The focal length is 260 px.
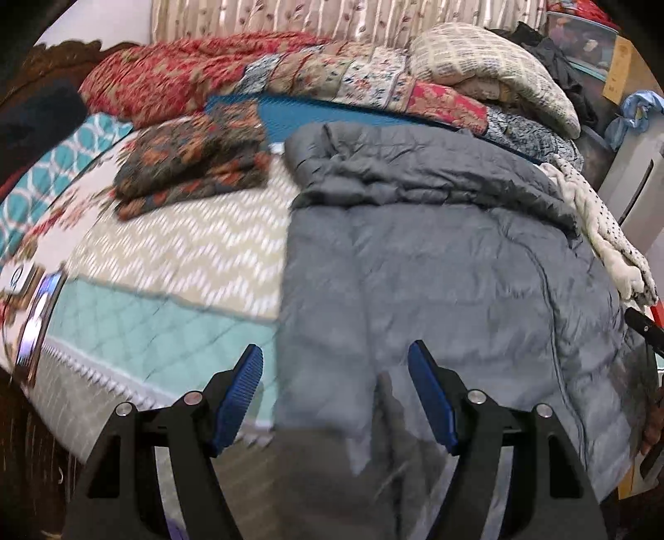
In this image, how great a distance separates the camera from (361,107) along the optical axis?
1.725 feet

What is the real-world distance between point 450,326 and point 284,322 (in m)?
0.12

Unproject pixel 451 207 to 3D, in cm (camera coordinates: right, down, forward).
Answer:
(13.8, -8.7, 26.7)

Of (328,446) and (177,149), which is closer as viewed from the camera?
(328,446)

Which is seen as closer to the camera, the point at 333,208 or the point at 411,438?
the point at 411,438

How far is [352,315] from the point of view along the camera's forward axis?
176 mm

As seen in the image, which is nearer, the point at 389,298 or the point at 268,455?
the point at 268,455

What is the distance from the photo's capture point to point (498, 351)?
15.2cm

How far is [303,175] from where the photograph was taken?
0.894 ft

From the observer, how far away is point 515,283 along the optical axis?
19.1 centimetres

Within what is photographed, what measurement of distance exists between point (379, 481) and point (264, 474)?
6.7 centimetres

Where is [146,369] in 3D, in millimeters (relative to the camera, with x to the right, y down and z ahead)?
(-135, 63, 140)

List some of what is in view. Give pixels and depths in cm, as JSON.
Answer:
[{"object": "bed", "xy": [186, 249], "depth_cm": 21.4}]

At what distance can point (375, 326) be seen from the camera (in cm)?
17.1

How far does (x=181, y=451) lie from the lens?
4.7cm

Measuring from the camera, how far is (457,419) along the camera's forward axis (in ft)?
0.21

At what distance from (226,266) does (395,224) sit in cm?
16.1

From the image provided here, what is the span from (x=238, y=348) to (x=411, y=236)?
0.18 meters
